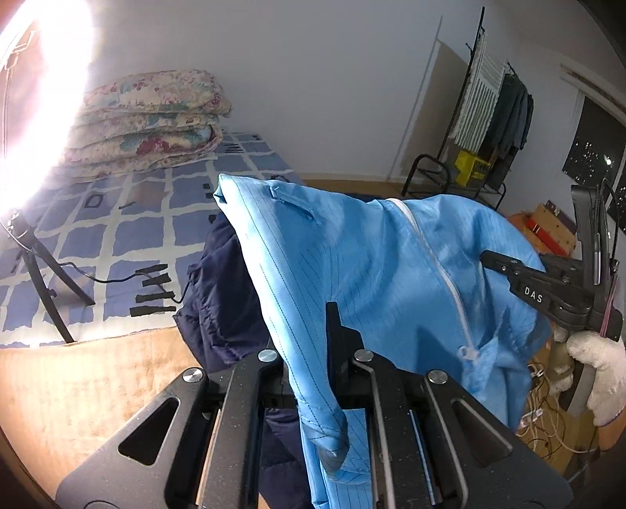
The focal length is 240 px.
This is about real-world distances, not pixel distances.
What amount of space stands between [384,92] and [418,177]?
0.875 metres

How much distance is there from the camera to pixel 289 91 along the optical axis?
3.771 feet

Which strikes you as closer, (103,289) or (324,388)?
(324,388)

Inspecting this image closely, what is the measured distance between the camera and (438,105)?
5.362 ft

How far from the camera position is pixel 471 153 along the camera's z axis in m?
1.640

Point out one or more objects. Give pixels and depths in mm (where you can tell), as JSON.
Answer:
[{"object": "large light-blue pinstriped garment", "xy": [353, 266]}, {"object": "dark navy garment", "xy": [222, 297]}, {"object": "lamp tripod", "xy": [37, 275]}, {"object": "blue checked sheet", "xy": [129, 222], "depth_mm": 449}]

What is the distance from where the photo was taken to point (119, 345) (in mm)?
238

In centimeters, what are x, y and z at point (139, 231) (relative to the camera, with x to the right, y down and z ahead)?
(-37.7, -4.0, 43.7)

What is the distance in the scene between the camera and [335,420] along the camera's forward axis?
0.214 ft

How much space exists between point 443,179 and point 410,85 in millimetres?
784

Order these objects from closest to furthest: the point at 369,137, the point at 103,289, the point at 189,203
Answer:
the point at 103,289, the point at 189,203, the point at 369,137

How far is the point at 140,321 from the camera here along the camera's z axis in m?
0.286

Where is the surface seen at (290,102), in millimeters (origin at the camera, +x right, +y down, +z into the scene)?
(-115, -843, 1204)

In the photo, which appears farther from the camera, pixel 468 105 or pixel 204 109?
pixel 468 105

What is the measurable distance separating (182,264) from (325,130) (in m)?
1.348

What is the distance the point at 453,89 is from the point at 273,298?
96.20 inches

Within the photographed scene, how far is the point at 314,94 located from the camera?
1228mm

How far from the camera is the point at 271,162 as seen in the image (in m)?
0.866
